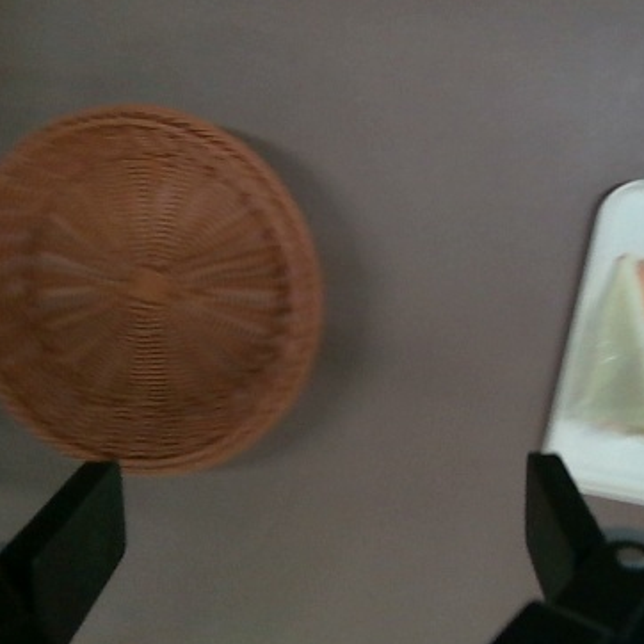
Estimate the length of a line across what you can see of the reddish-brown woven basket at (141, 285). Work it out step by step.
Actual span ~ 29.0 cm
Opposite edges: (139, 107), (139, 472)
Span in the image = 472 - 107 = 365 px
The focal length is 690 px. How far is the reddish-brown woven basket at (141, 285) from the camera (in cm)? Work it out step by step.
Distance = focal length * actual span / span in the image = 690 * 29.0 / 365 = 54.8 cm
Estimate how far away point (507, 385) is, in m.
0.583
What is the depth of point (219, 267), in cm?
57.1
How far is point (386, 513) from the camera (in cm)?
60.1
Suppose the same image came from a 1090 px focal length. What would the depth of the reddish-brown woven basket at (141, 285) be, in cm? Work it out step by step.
Distance = focal length * actual span / span in the image = 1090 * 29.0 / 365 = 86.6 cm
